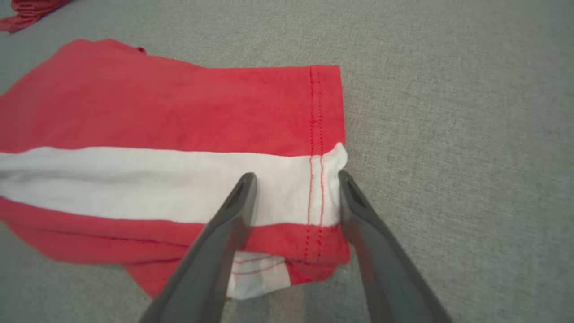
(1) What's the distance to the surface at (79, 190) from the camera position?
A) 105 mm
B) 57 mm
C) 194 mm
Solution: A
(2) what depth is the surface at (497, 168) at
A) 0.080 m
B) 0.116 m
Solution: B
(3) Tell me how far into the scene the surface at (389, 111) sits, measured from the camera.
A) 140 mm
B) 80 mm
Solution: A
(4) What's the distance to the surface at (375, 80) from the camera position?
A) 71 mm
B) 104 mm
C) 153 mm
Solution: C
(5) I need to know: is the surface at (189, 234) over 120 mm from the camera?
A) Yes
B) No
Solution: B
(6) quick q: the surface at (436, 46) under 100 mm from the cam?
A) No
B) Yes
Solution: A
